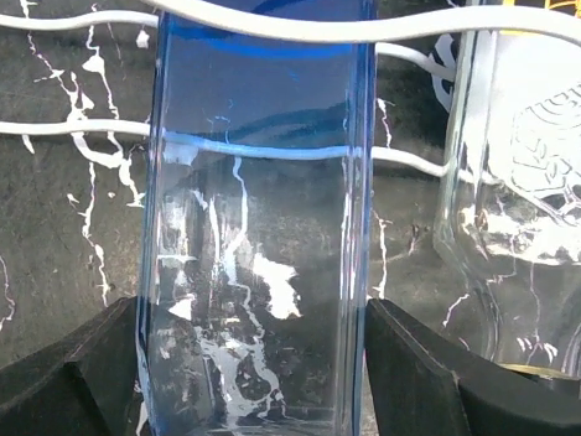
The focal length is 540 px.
How much farther the spot at (17, 126) is than the blue wine bottle at (260, 250) from the camera: 6.2 cm.
The scene depth at the spot at (19, 356) is 18.8 cm.
The spot at (290, 301) lies at roughly 13.3 cm from the camera.
Of the spot at (276, 379) and the spot at (1, 99), the one in front from the camera's view is the spot at (276, 379).
